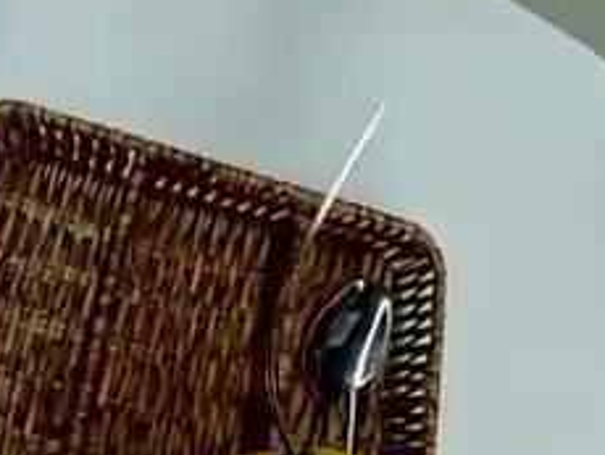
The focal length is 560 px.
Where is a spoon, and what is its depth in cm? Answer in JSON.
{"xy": [348, 340], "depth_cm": 28.4}
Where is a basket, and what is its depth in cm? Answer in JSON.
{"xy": [85, 314], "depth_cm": 26.1}
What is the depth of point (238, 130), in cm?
34.3
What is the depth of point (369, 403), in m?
0.297
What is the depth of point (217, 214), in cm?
30.6
